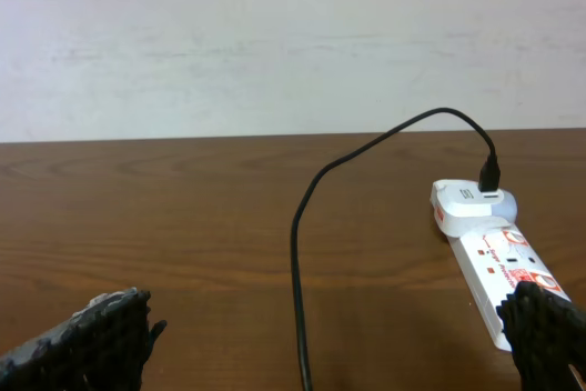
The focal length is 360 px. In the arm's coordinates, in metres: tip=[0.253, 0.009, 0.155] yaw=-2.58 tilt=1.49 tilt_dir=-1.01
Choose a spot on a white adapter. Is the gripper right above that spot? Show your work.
White adapter: pixel (474, 213)
Where the gripper would land: below the image
Error right in the image ≈ 0.132 m
Error up in the image ≈ 0.206 m
Image right, in the arm's axes = (cos(yaw), sin(yaw)) = (cos(-2.58), sin(-2.58)) = (-0.846, -0.533)
Image up, in the arm's axes = (-sin(yaw), cos(yaw)) = (0.533, -0.846)
Move = error right × image right + error up × image up = 0.132 × (-0.846, -0.533) + 0.206 × (0.533, -0.846) = (-0.002, -0.245) m
New position = tip + move = (0.253, 0.009) + (-0.002, -0.245) = (0.251, -0.236) m
Length of the move = √((-0.002)² + (-0.245)²) = 0.245 m
Lined up (within 0.02 m)? 0.245 ≥ 0.02, so no
